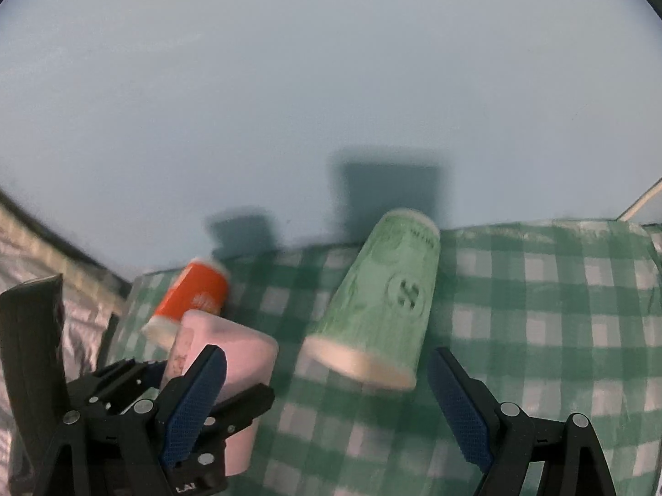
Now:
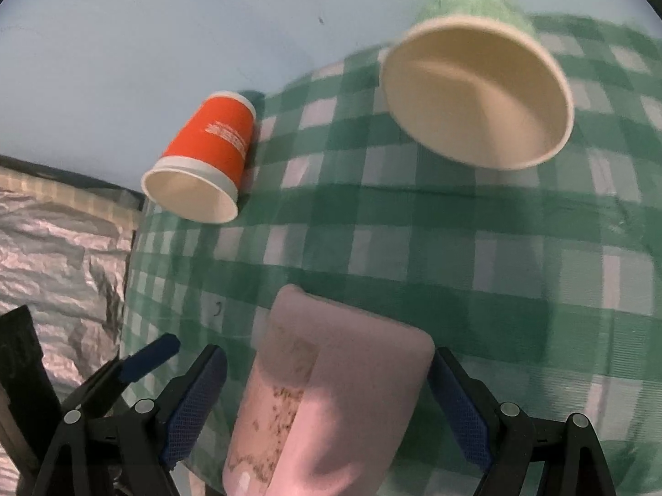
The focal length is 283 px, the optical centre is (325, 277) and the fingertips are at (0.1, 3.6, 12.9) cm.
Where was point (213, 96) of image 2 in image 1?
[197, 261]
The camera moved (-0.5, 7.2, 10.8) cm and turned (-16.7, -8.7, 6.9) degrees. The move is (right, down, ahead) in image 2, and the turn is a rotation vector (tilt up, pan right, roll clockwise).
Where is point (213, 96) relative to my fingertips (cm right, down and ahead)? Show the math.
In image 1: (197, 261)
Lens distortion: too large to triangulate
Depth ~ 20.8 cm
Right of the camera ~ -10.5 cm
Down from the camera ~ -16.8 cm
From the fingertips = (right, down, depth) - fingertips = (-10.5, -16.8, 20.8) - (0.1, 3.6, 12.9) = (-10.6, -20.4, 7.9) cm
Between the fingers? no
